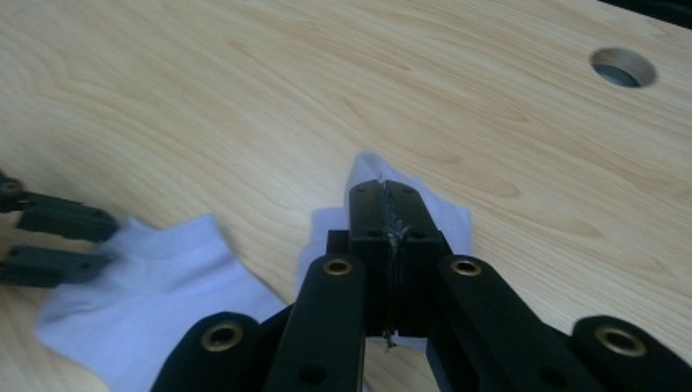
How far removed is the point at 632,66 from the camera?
0.292m

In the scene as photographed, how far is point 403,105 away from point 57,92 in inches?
10.41

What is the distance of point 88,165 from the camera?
235mm

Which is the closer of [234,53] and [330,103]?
[330,103]

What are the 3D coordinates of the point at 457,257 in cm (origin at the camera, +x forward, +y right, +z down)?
(7.7, 2.4, 1.3)

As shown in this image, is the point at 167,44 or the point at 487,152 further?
the point at 167,44

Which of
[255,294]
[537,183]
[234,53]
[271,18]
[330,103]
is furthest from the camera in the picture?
[271,18]

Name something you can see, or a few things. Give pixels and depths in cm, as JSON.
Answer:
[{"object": "flat lilac cotton sock", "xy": [154, 286], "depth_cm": 18.6}]

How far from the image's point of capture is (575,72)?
0.930ft

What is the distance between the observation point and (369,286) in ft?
0.265

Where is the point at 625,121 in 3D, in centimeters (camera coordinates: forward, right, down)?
(25.6, 20.4, -5.4)

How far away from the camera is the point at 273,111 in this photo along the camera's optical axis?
0.260m

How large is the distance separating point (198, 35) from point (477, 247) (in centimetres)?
28.4

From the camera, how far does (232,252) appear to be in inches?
7.99

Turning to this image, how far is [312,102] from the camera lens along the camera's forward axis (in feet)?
0.870

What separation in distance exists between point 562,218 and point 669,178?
8.5 centimetres

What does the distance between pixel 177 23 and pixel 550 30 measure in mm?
334

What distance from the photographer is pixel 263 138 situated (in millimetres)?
247
